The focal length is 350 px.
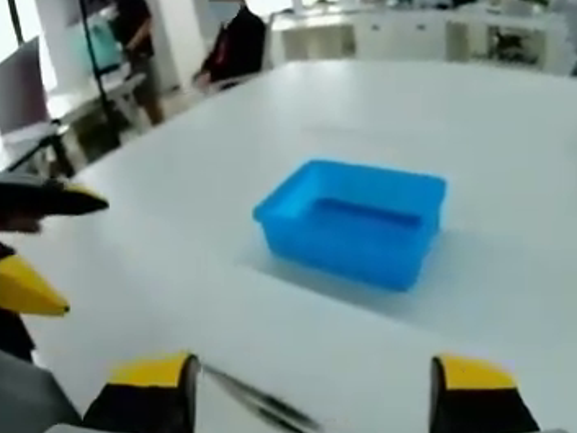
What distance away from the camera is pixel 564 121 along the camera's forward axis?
0.489 m

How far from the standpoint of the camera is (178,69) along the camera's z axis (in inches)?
151.10

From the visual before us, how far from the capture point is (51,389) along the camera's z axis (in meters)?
0.262

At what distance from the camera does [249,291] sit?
1.098 ft

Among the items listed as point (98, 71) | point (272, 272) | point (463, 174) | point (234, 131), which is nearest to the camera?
point (272, 272)

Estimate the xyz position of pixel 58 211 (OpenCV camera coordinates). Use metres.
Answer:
(-0.204, 0.000, 0.258)

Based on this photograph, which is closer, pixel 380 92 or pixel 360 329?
pixel 360 329

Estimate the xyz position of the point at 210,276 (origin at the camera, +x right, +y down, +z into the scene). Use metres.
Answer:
(-0.084, 0.065, 0.362)

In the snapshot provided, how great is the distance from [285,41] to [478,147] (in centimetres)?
307.3

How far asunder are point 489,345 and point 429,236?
108mm

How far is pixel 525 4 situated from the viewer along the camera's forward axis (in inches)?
108.20

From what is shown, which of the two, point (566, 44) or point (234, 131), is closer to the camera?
point (234, 131)

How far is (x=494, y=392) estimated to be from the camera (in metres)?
0.067

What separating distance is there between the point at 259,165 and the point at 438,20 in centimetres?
227.2

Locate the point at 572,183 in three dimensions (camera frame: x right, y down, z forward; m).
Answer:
(0.382, -0.035, 0.351)

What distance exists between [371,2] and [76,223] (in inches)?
208.78

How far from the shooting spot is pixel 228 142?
663mm

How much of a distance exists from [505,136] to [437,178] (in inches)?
10.77

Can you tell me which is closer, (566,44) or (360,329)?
(360,329)

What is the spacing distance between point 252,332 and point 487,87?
757mm

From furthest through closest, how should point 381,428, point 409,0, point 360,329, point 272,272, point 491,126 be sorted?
1. point 409,0
2. point 491,126
3. point 272,272
4. point 360,329
5. point 381,428

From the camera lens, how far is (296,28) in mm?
3080

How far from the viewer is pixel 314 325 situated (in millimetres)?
288
